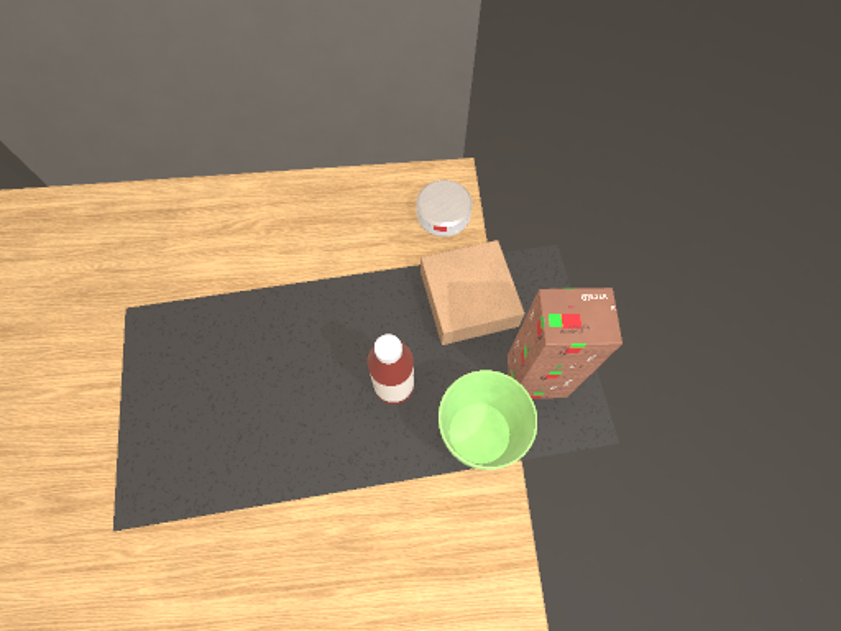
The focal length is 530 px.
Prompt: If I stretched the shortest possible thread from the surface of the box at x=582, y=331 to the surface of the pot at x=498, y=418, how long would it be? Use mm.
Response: 8 mm

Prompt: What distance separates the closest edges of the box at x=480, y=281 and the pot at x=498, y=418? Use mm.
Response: 79 mm

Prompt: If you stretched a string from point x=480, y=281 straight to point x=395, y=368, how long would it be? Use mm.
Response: 203 mm

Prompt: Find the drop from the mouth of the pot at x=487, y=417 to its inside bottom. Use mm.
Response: 92 mm

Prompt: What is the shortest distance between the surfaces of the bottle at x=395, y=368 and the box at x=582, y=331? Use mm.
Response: 131 mm

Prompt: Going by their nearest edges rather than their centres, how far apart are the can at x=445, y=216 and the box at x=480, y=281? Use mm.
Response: 49 mm

